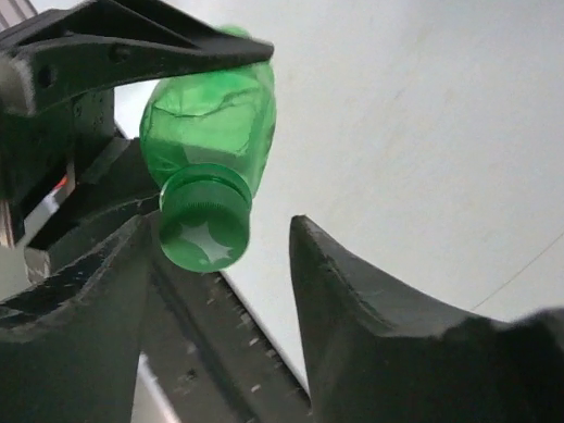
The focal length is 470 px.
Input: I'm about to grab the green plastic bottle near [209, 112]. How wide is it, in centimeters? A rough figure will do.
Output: 5cm
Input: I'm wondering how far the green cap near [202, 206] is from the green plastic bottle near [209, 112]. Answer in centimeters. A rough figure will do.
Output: 5cm
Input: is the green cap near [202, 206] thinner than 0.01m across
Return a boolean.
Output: False
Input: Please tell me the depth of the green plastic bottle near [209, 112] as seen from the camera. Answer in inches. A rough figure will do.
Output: 7in
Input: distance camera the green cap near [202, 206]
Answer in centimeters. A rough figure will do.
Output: 14cm
